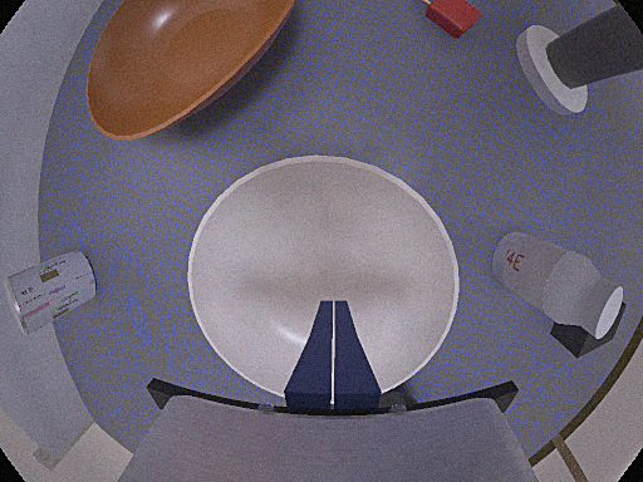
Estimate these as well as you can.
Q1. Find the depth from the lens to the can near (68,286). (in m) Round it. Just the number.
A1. 0.15

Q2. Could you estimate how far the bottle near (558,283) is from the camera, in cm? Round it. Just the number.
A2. 8

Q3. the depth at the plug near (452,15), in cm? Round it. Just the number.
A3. 10

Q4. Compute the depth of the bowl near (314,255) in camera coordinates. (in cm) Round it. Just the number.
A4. 16

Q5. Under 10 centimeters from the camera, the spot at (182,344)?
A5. No

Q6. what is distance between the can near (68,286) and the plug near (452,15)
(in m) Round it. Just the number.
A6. 0.44

